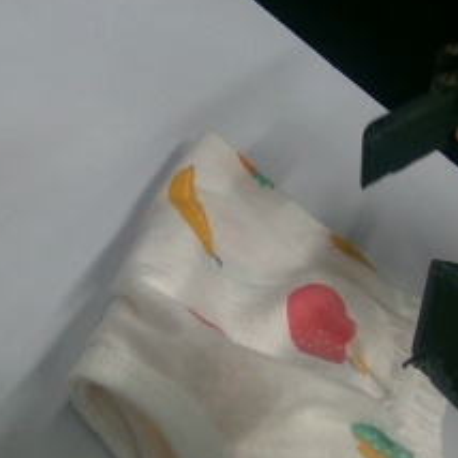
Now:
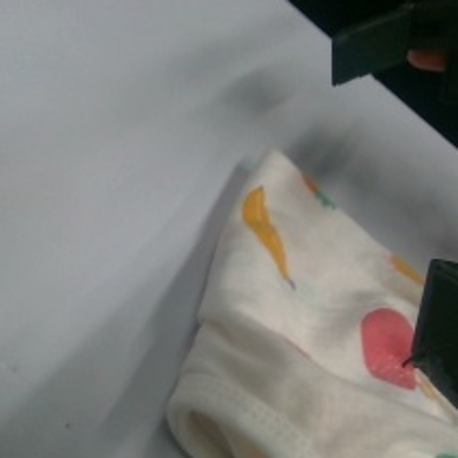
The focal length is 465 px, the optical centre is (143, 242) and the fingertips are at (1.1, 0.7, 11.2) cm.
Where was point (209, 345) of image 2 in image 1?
[114, 318]
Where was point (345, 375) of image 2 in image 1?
[267, 350]
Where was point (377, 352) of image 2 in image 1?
[305, 326]
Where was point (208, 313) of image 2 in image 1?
[118, 286]
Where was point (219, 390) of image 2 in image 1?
[116, 361]
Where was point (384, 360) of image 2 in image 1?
[313, 335]
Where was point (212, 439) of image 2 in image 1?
[112, 410]
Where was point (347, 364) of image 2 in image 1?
[271, 339]
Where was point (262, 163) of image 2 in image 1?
[196, 144]
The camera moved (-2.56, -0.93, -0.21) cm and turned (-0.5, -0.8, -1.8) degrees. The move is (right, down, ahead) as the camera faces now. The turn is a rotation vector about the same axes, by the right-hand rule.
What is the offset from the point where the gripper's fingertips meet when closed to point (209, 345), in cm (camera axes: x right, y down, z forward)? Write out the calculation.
Same point in image 1: (114, 318)
Lens distortion: small
Without the rotation = (114, 318) rotated by (0.5, 0.8, 1.8) degrees = (118, 313)
Disparity in x = 118 − 209 = -91 px
Pixels from centre = 118 − 143 = -25 px
Depth = (focal length × move right − pixels from centre × move ahead) ÷ disparity = (465 × (-2.56) − (-25) × (-0.21)) ÷ (-91) = (-1190.4 − 5.25) ÷ (-91) = -1195.65 ÷ (-91) = 13.1 cm
Right of the camera = (x − centre x) × depth ÷ focal length = (209 − 143) × 13.1 ÷ 465 = 1.9 cm
Down from the camera = (y − centre y) × depth ÷ focal length = (345 − 242) × 13.1 ÷ 465 = 2.9 cm
From the fingertips = (right, down, depth) − fingertips = (1.9, 2.9, 13.1) − (1.1, 0.7, 11.2) = (0.8, 2.2, 1.9) cm
Between the fingers? no
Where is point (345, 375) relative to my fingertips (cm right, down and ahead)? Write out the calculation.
Same point in image 1: (267, 350)
Lens distortion: small
Without the rotation = (267, 350) rotated by (0.5, 0.8, 1.8) degrees = (270, 350)
Disparity in x = 270 − 345 = -75 px
Pixels from centre = 270 − 143 = 127 px
Depth = (focal length × move right − pixels from centre × move ahead) ÷ disparity = (465 × (-2.56) − 127 × (-0.21)) ÷ (-75) = (-1190.4 − (-26.67)) ÷ (-75) = -1163.73 ÷ (-75) = 15.5 cm
Right of the camera = (x − centre x) × depth ÷ focal length = (345 − 143) × 15.5 ÷ 465 = 6.7 cm
Down from the camera = (y − centre y) × depth ÷ focal length = (375 − 242) × 15.5 ÷ 465 = 4.4 cm
From the fingertips = (right, down, depth) − fingertips = (6.7, 4.4, 15.5) − (1.1, 0.7, 11.2) = (5.6, 3.7, 4.3) cm
Between the fingers? no
